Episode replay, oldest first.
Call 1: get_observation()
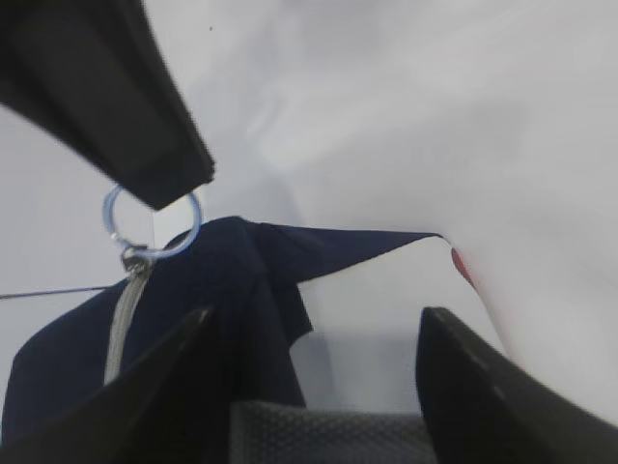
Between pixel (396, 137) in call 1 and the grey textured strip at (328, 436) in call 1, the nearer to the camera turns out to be the grey textured strip at (328, 436) in call 1.
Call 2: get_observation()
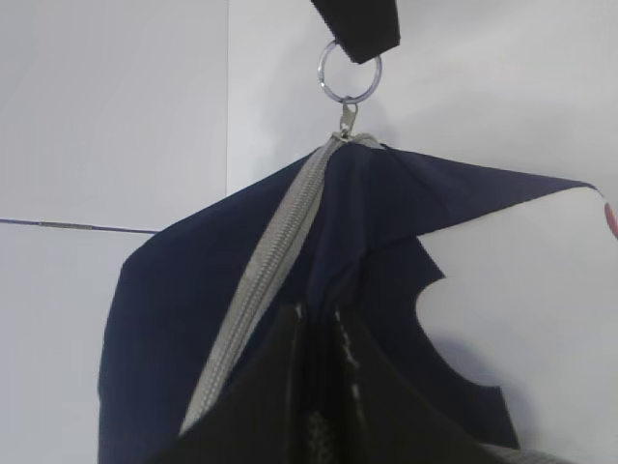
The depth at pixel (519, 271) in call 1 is 26.6 cm.
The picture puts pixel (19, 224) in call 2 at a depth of 43.0 cm.
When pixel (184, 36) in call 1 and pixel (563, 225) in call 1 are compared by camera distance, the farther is pixel (184, 36) in call 1.
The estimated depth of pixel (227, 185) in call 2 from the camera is 57.5 cm.
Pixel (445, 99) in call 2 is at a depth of 34.8 cm.
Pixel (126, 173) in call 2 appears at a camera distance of 49.8 cm.
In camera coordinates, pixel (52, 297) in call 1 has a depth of 49.3 cm.
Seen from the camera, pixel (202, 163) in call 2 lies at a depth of 55.7 cm.
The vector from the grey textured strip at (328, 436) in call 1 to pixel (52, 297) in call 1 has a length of 46.9 cm.
